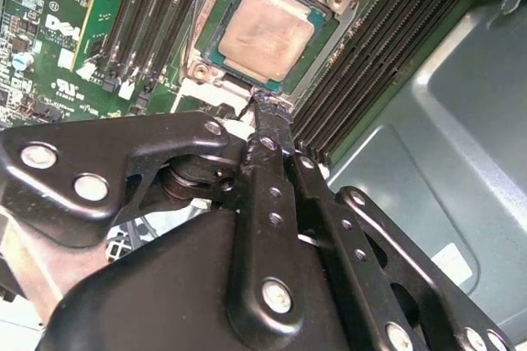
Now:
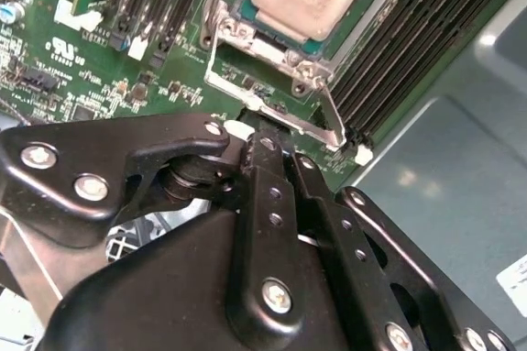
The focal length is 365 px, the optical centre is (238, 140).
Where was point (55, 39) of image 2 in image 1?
[59, 80]
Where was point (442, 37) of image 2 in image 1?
[384, 75]
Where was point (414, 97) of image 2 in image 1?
[365, 123]
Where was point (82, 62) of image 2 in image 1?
[81, 98]
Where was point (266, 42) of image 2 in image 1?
[233, 82]
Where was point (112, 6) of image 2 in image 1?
[104, 56]
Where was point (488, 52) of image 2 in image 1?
[423, 88]
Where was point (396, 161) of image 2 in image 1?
[349, 178]
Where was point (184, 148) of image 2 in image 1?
on the gripper
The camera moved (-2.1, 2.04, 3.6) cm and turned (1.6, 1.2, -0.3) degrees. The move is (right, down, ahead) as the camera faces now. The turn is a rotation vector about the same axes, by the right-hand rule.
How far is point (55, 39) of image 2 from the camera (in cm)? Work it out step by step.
Same point in image 1: (59, 80)
Lens distortion: small
Without the rotation = (59, 80) rotated by (-1.6, -1.2, 0.3) degrees = (50, 89)
Disparity in y = 89 − 39 = 50 px
Pixels from centre = 89 − 140 = -51 px
Depth = (focal length × move down − pixels from centre × move ahead) ÷ disparity = (365 × 2.04 − (-51) × 3.6) ÷ 50 = (744.6 − (-183.6)) ÷ 50 = 928.2 ÷ 50 = 18.6 cm
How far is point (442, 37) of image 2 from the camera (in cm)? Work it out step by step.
Same point in image 1: (384, 75)
Lens distortion: small
Without the rotation = (384, 75) rotated by (-1.6, -1.2, 0.3) degrees = (375, 87)
Disparity in x = 375 − 442 = -67 px
Pixels from centre = 375 − 238 = 137 px
Depth = (focal length × move right − pixels from centre × move ahead) ÷ disparity = (365 × (-2.1) − 137 × 3.6) ÷ (-67) = (-766.5 − 493.2) ÷ (-67) = -1259.7 ÷ (-67) = 18.8 cm
